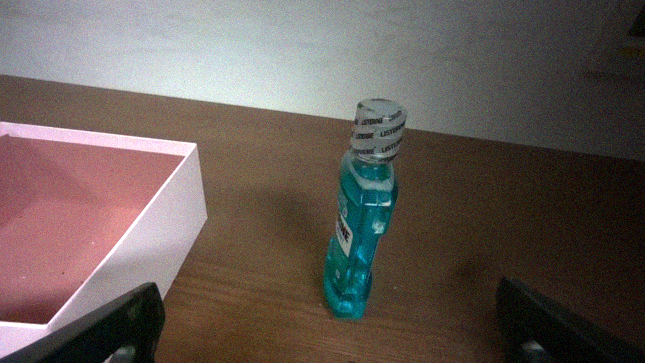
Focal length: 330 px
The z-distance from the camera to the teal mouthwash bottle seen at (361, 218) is 0.211 m.
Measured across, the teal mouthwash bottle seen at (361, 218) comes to 0.037 m.
